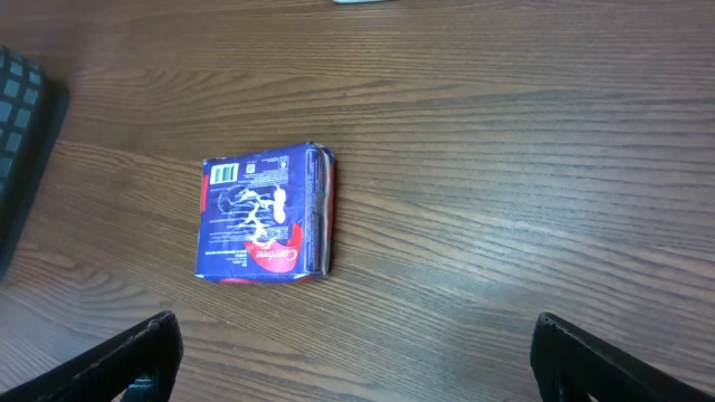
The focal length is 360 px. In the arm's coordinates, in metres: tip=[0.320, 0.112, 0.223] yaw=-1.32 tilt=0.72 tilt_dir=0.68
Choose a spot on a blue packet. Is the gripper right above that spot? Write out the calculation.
Blue packet: pixel (266, 189)
Where the gripper would land: (447, 295)
Error right in the picture ≈ -0.148 m
Error up in the picture ≈ 0.091 m
Picture right, in the arm's axes = (cos(yaw), sin(yaw)) = (cos(-1.32), sin(-1.32)) = (0.248, -0.969)
Picture up, in the arm's axes = (-sin(yaw), cos(yaw)) = (0.969, 0.248)
Move = error right × picture right + error up × picture up = -0.148 × (0.248, -0.969) + 0.091 × (0.969, 0.248) = (0.051, 0.166) m
Target = tip + move = (0.320, 0.112) + (0.051, 0.166) = (0.371, 0.278) m
Distance to move = √(0.051² + 0.166²) = 0.174 m
Lined up (within 0.02 m)? 0.174 ≥ 0.02, so no
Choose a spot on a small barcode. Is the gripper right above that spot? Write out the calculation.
Small barcode: pixel (225, 172)
Where the gripper would land: (447, 295)
Error right in the picture ≈ -0.198 m
Error up in the picture ≈ 0.112 m
Picture right, in the arm's axes = (cos(yaw), sin(yaw)) = (cos(-1.32), sin(-1.32)) = (0.248, -0.969)
Picture up, in the arm's axes = (-sin(yaw), cos(yaw)) = (0.969, 0.248)
Move = error right × picture right + error up × picture up = -0.198 × (0.248, -0.969) + 0.112 × (0.969, 0.248) = (0.059, 0.220) m
Target = tip + move = (0.320, 0.112) + (0.059, 0.220) = (0.379, 0.332) m
Distance to move = √(0.059² + 0.220²) = 0.228 m
Lined up (within 0.02 m)? 0.228 ≥ 0.02, so no
